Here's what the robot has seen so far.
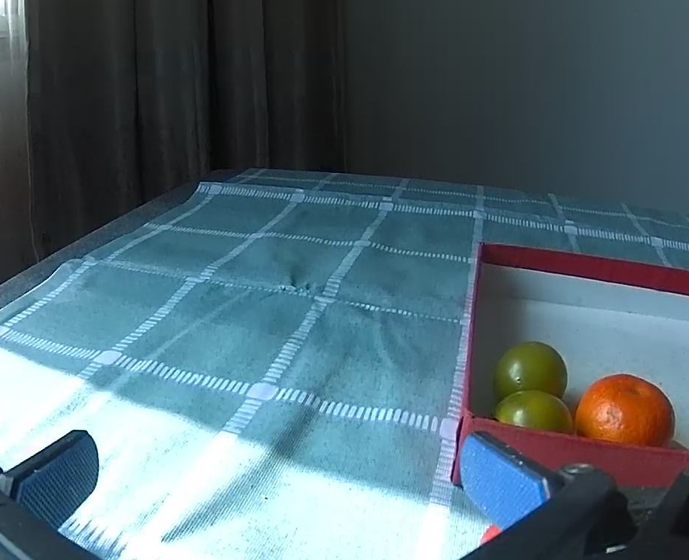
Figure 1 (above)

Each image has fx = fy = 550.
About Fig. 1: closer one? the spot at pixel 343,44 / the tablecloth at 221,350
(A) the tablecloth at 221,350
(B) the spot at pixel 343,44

(A) the tablecloth at 221,350

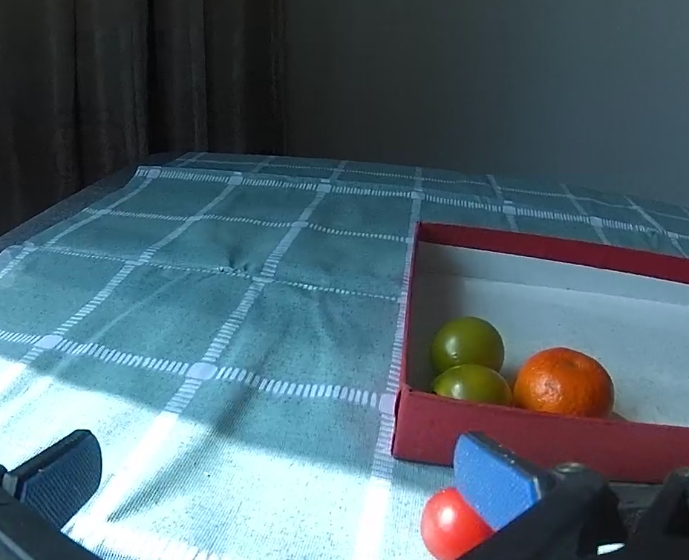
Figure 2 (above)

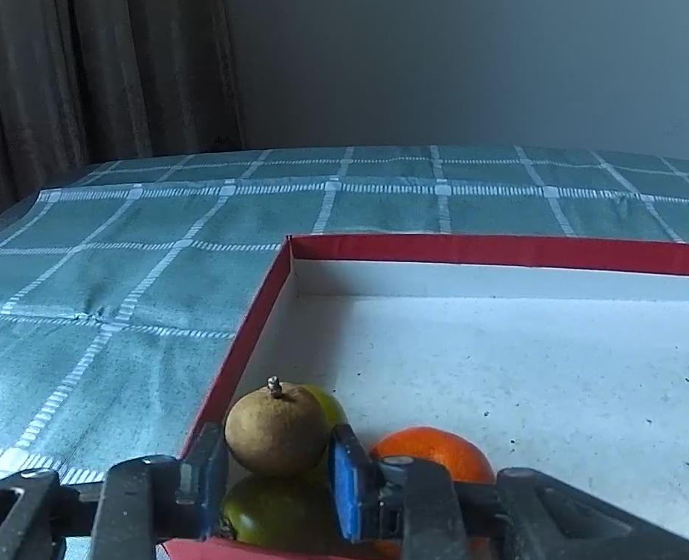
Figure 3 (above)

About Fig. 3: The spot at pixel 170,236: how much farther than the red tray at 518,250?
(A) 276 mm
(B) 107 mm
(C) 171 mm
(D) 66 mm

(B) 107 mm

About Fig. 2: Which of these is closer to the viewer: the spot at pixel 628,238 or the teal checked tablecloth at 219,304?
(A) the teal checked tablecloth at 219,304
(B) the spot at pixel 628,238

(A) the teal checked tablecloth at 219,304

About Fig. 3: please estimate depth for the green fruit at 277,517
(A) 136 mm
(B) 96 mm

(A) 136 mm

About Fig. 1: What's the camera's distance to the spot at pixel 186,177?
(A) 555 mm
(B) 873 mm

(B) 873 mm

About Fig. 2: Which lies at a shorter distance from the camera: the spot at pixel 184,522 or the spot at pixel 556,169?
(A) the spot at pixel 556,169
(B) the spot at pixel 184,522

(B) the spot at pixel 184,522

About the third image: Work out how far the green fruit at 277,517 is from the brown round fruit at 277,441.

21 mm

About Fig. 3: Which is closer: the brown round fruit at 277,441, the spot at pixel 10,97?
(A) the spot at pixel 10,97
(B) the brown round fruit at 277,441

(B) the brown round fruit at 277,441

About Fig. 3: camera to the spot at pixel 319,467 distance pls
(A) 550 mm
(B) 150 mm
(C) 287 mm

(B) 150 mm

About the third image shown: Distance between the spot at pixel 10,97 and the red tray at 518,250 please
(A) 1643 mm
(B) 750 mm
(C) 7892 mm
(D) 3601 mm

(B) 750 mm

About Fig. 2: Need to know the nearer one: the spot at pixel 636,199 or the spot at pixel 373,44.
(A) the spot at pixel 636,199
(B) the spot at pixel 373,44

(A) the spot at pixel 636,199

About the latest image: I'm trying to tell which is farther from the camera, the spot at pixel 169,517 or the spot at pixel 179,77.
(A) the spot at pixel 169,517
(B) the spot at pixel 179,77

(B) the spot at pixel 179,77

